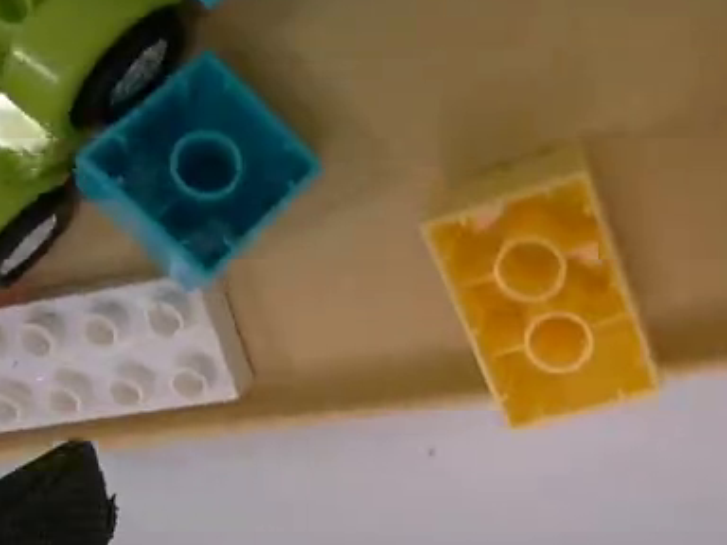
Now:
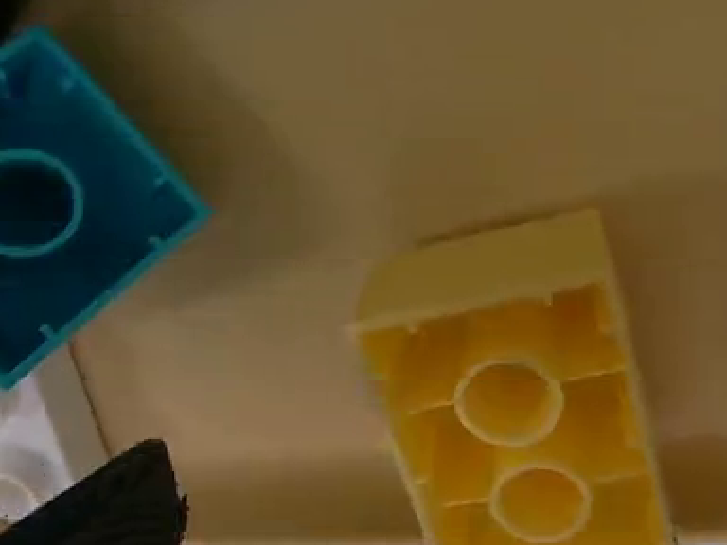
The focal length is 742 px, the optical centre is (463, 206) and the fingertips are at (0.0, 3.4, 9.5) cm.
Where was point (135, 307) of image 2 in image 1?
[265, 243]
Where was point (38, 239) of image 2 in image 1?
[218, 187]
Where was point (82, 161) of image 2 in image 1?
[239, 136]
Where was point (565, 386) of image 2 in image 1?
[567, 256]
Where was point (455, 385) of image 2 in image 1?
[494, 259]
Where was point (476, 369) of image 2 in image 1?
[507, 247]
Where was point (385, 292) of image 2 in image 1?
[443, 203]
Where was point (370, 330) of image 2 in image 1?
[436, 225]
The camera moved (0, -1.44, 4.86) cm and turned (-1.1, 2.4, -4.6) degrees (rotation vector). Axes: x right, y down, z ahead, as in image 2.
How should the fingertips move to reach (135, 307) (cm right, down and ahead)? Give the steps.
Same point in image 1: (265, 243)
Lens distortion: small
With the camera's turn undone = (265, 243) rotated by (1.1, -2.4, 4.6) degrees = (230, 212)
Shift in x = 230 - 135 = 95 px
Pixels from centre = 230 - 463 = -233 px
Depth = (focal length × move right - pixels from centre × move ahead) / shift = (742 × 0 - (-233) × 4.86) / 95 = (0 - (-1132.38)) / 95 = 1132.38 / 95 = 11.9 cm
Right of the camera = (x - centre x) × depth / focal length = (135 - 463) × 11.9 / 742 = -5.3 cm
Down from the camera = (y - centre y) × depth / focal length = (307 - 206) × 11.9 / 742 = 1.6 cm
Offset = (right, down, depth) - fingertips = (-5.3, 1.6, 11.9) - (0.0, 3.4, 9.5) = (-5.3, -1.8, 2.4) cm
Is that point where the fingertips would close? no
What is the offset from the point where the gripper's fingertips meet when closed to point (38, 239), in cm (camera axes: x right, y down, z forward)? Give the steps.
Same point in image 1: (218, 187)
Lens distortion: small
With the camera's turn undone = (218, 187) rotated by (1.1, -2.4, 4.6) degrees = (186, 151)
Shift in x = 186 - 38 = 148 px
Pixels from centre = 186 - 463 = -277 px
Depth = (focal length × move right - pixels from centre × move ahead) / shift = (742 × 0 - (-277) × 4.86) / 148 = (0 - (-1346.22)) / 148 = 1346.22 / 148 = 9.1 cm
Right of the camera = (x - centre x) × depth / focal length = (38 - 463) × 9.1 / 742 = -5.2 cm
Down from the camera = (y - centre y) × depth / focal length = (239 - 206) × 9.1 / 742 = 0.4 cm
Offset = (right, down, depth) - fingertips = (-5.2, 0.4, 9.1) - (0.0, 3.4, 9.5) = (-5.2, -3.0, -0.4) cm
Is that point where the fingertips would close? no
